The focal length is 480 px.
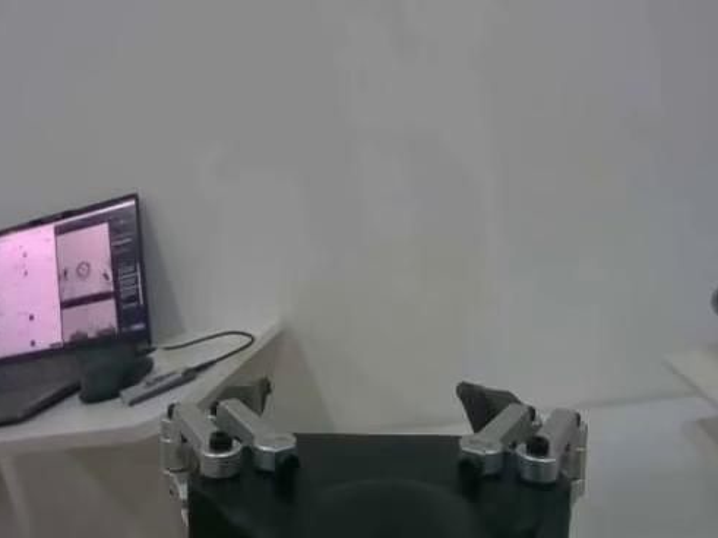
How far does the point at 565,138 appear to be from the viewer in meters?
0.649

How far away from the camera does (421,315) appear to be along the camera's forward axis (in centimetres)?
72.6

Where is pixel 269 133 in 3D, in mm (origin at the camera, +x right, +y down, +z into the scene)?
(-141, -212, 752)

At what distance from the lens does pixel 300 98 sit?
0.734 metres

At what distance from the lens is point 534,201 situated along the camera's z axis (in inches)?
26.31

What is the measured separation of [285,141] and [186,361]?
363mm

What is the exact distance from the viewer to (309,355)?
77.9 centimetres

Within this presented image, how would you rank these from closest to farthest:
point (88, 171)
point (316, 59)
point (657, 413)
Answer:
point (657, 413) → point (316, 59) → point (88, 171)

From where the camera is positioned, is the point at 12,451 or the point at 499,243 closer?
the point at 12,451

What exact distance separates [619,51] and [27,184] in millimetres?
1000

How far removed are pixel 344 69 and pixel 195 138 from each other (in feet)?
0.890

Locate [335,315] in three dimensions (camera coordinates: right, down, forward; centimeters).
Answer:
(-3.8, 7.2, 75.9)

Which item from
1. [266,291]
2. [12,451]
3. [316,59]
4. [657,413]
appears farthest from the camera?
[266,291]

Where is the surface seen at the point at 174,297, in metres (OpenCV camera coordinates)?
(-0.321, 0.050, 0.829)

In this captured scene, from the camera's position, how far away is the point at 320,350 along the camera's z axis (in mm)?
772

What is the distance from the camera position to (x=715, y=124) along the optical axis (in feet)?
1.983

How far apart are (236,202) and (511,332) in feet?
1.546

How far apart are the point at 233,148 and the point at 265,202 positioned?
103mm

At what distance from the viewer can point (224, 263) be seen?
79.7cm

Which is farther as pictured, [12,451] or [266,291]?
[266,291]

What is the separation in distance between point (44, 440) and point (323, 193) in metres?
0.474

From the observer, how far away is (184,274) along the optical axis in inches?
32.18

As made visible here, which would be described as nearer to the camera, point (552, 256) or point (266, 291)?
point (552, 256)
